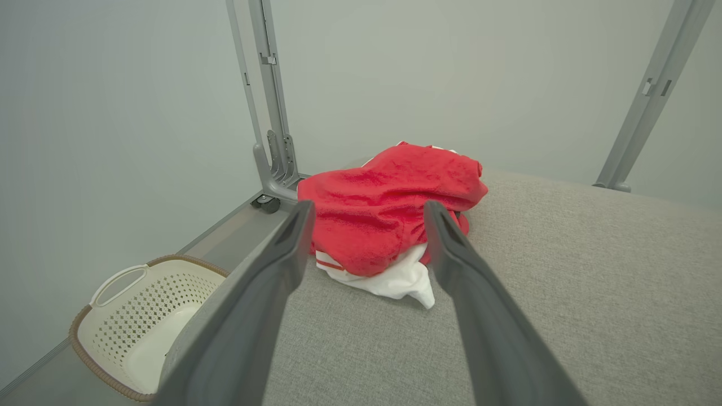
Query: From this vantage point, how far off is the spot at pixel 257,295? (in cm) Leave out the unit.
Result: 6.8
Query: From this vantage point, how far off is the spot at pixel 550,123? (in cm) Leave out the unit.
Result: 68.0
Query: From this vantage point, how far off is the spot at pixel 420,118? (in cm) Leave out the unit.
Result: 79.6
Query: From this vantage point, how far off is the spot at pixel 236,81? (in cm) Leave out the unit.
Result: 76.8
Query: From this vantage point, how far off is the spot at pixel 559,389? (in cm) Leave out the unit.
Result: 4.9
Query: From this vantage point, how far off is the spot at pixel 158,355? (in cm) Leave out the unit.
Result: 58.0
